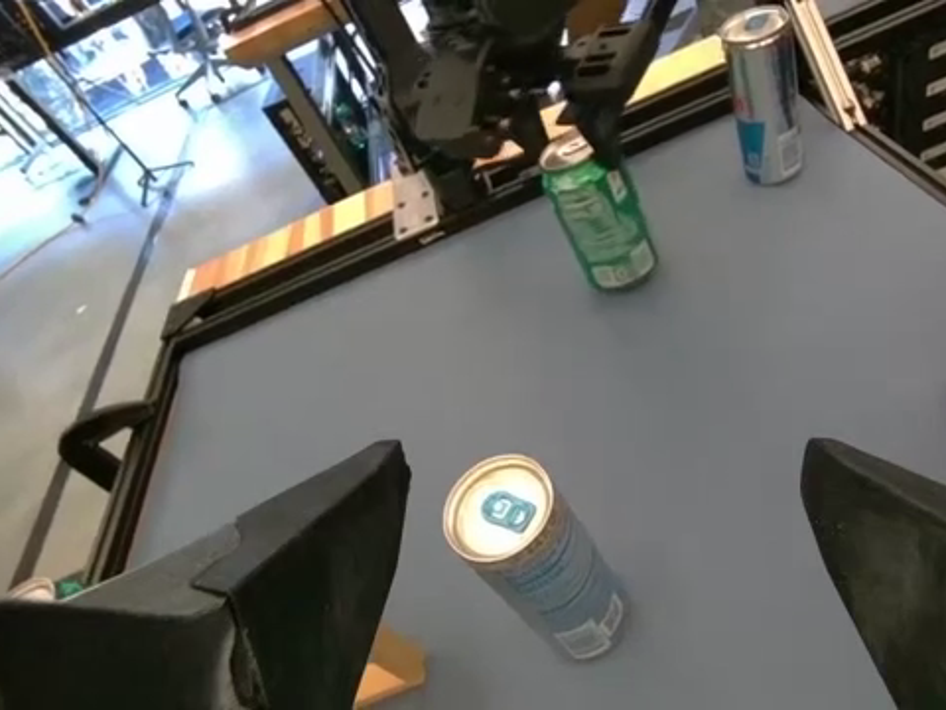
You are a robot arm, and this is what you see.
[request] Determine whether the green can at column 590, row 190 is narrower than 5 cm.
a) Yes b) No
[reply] b
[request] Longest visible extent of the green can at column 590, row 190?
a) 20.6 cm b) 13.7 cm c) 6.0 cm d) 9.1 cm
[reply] b
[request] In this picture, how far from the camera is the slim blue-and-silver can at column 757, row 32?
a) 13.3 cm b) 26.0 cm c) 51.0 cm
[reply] c
